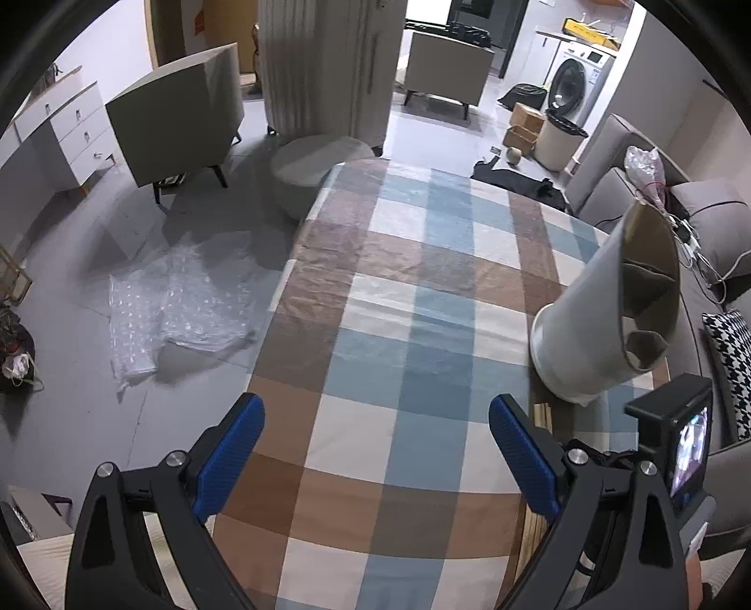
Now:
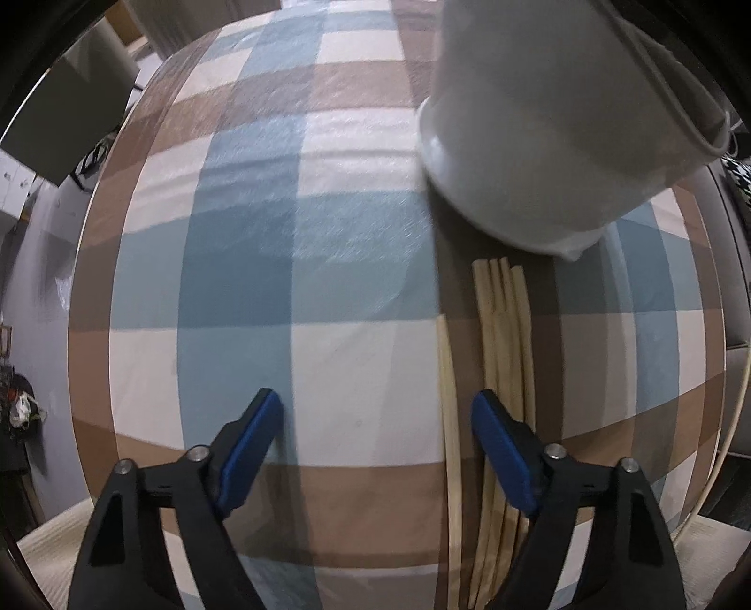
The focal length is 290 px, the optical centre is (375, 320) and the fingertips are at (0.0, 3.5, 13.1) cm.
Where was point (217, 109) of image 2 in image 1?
[413, 262]
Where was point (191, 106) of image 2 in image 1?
[387, 243]
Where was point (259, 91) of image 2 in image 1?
[441, 263]
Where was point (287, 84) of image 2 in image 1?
[460, 267]
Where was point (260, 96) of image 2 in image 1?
[443, 269]
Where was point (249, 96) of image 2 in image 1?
[435, 264]
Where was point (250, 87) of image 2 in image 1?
[435, 256]
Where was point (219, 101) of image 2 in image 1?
[413, 255]
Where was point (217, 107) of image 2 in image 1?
[412, 260]
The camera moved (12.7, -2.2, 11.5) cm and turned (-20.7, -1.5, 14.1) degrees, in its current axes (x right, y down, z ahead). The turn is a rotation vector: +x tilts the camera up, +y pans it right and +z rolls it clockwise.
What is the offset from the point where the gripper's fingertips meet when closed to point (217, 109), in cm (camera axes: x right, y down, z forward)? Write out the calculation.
Same point in image 1: (413, 262)
Lens distortion: too large to triangulate
Estimated depth ≈ 13.6 cm
Right of the camera ≈ -10.8 cm
Down from the camera ≈ -14.5 cm
Offset = (right, down, depth) − fingertips = (-10.8, -14.5, 13.6) − (0.0, 3.5, 13.1) = (-10.8, -18.0, 0.5) cm
If I closed now, would that point be between the fingertips? no
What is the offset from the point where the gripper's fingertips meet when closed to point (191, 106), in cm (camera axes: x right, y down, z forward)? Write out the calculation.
Same point in image 1: (387, 243)
Lens distortion: too large to triangulate
Estimated depth ≈ 13.8 cm
Right of the camera ≈ -13.8 cm
Down from the camera ≈ -16.1 cm
Offset = (right, down, depth) − fingertips = (-13.8, -16.1, 13.8) − (0.0, 3.5, 13.1) = (-13.8, -19.6, 0.7) cm
If I closed now, would that point be between the fingertips? no
